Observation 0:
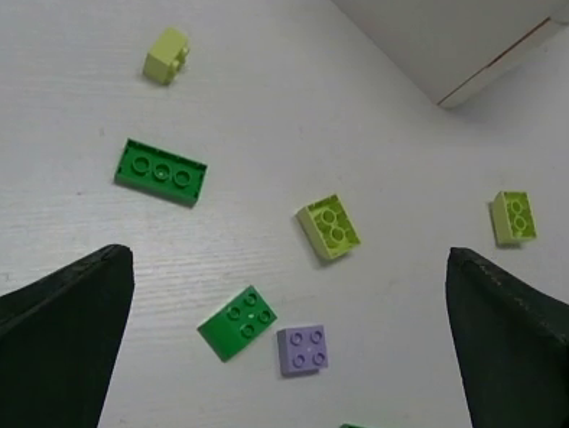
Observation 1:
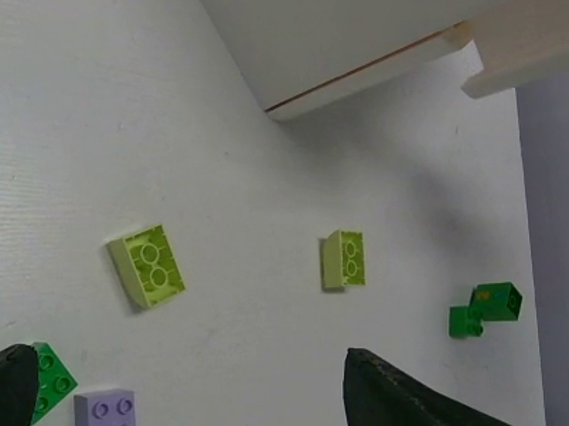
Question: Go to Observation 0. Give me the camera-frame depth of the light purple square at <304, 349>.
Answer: The light purple square at <304, 349> sits about 420 mm away.

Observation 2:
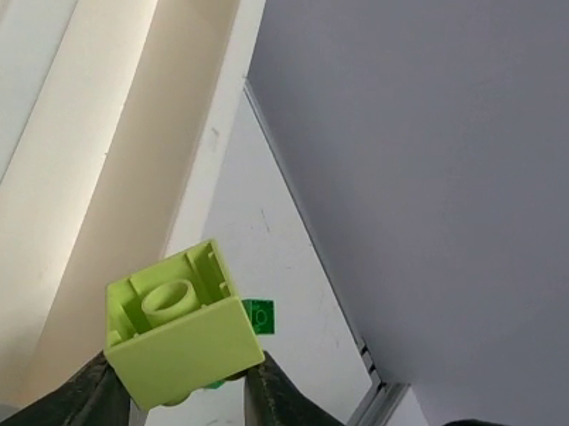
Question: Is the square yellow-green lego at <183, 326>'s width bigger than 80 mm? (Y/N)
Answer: N.

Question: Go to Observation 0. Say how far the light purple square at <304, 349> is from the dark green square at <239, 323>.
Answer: Approximately 53 mm.

